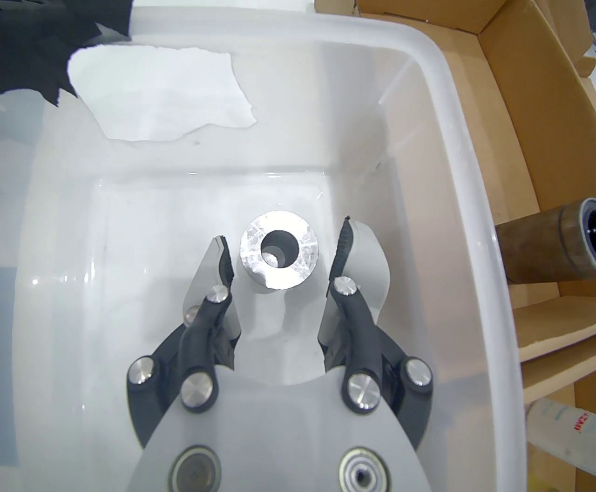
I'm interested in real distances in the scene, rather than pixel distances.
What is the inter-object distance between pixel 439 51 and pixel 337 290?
0.336 ft

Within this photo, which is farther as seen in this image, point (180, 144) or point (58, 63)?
point (180, 144)

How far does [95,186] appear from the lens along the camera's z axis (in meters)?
0.149

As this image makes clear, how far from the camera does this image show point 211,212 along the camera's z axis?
0.158m

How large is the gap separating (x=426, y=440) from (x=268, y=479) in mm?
87

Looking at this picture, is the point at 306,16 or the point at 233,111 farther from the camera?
the point at 233,111

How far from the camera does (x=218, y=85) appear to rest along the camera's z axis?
9.5cm

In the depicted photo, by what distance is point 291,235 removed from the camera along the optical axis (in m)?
0.113

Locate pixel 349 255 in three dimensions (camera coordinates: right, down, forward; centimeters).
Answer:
(2.7, 0.8, 10.0)

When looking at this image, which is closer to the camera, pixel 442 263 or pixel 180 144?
pixel 442 263

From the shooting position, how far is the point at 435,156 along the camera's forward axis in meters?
0.081

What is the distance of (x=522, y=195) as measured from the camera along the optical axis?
0.196 metres

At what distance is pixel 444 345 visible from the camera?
0.080 metres

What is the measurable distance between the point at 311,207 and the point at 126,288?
0.448 feet

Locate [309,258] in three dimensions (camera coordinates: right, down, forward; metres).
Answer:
(0.010, 0.010, 0.108)

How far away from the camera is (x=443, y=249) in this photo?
80 millimetres

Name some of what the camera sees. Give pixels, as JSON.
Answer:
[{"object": "clear bin", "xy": [448, 93]}]

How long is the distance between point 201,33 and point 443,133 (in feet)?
0.307
